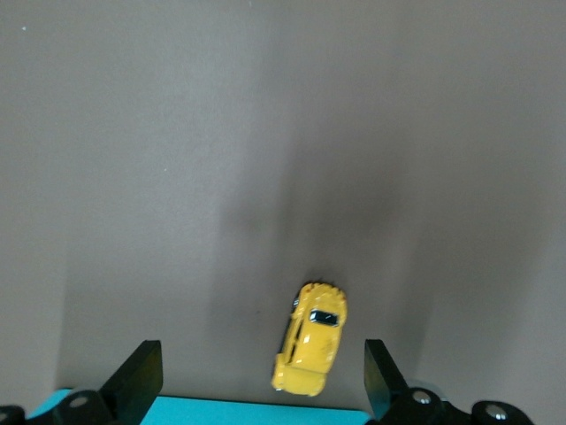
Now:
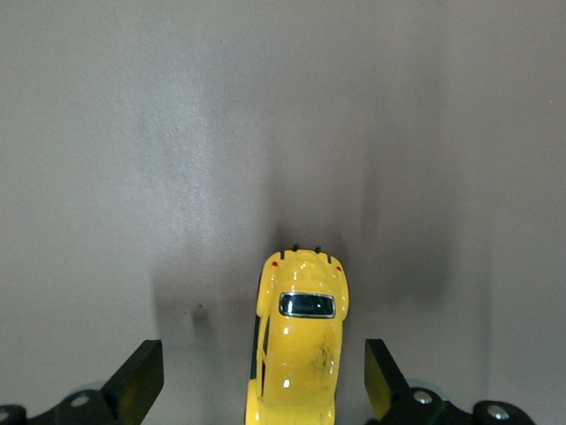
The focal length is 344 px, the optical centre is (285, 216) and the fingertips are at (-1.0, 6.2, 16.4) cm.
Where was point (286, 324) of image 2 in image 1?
[311, 327]
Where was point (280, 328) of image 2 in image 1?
[308, 328]
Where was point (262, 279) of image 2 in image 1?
[299, 298]
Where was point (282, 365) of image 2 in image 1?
[305, 348]
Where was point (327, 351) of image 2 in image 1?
[331, 344]
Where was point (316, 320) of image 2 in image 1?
[327, 327]
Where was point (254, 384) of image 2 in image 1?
[281, 356]
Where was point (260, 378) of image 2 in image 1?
[289, 353]
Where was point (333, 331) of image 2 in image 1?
[336, 333]
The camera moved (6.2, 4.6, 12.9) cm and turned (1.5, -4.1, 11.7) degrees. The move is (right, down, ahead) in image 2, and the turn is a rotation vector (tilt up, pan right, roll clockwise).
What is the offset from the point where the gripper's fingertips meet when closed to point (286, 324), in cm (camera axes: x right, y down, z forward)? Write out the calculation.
In image 1: (311, 327)
Lens distortion: small
Corrected for the turn = (311, 327) rotated by (-1.5, 4.1, -11.7) degrees = (360, 328)
Disparity in x = 360 - 286 = 74 px
Pixels from centre = 360 - 285 = 75 px
Depth = (focal length · move right - pixels from centre · move ahead) / disparity = (344 · 6.2 - 75 · 12.9) / 74 = (2132.8 - 967.5) / 74 = 1165.3 / 74 = 15.7 cm
Right of the camera = (x - centre x) · depth / focal length = (286 - 285) · 15.7 / 344 = 0.0 cm
Down from the camera = (y - centre y) · depth / focal length = (324 - 216) · 15.7 / 344 = 4.9 cm
Offset = (right, down, depth) - fingertips = (0.0, 4.9, 15.7) - (-1.0, 6.2, 16.4) = (1.0, -1.3, -0.7) cm
Would closing now pinch that exact spot? maybe
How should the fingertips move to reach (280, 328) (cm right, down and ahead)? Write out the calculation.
In image 1: (308, 328)
Lens distortion: small
Corrected for the turn = (308, 328) rotated by (-1.5, 4.1, -11.7) degrees = (357, 329)
Disparity in x = 357 - 280 = 77 px
Pixels from centre = 357 - 285 = 72 px
Depth = (focal length · move right - pixels from centre · move ahead) / disparity = (344 · 6.2 - 72 · 12.9) / 77 = (2132.8 - 928.8) / 77 = 1204 / 77 = 15.6 cm
Right of the camera = (x - centre x) · depth / focal length = (280 - 285) · 15.6 / 344 = -0.2 cm
Down from the camera = (y - centre y) · depth / focal length = (328 - 216) · 15.6 / 344 = 5.1 cm
Offset = (right, down, depth) - fingertips = (-0.2, 5.1, 15.6) - (-1.0, 6.2, 16.4) = (0.8, -1.1, -0.8) cm
Would closing now pinch that exact spot? maybe
